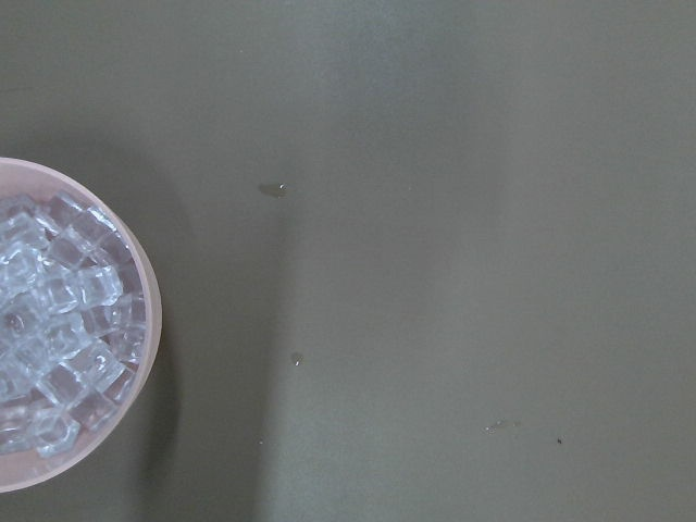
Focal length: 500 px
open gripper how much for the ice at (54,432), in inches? 1.2 in
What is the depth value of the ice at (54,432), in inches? 12.6 in
